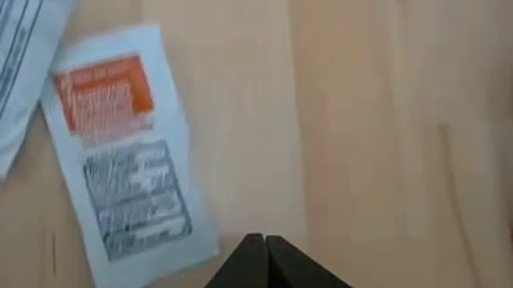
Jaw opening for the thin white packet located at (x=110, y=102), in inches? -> 1.2in
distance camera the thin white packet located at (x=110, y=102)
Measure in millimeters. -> 106mm
